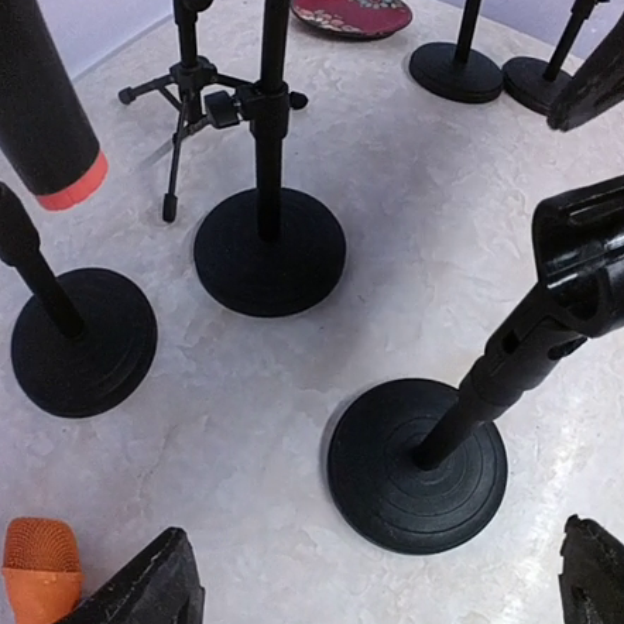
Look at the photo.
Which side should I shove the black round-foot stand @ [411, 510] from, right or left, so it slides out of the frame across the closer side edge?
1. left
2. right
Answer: 1.
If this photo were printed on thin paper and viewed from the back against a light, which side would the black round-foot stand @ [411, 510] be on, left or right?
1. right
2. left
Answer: 2.
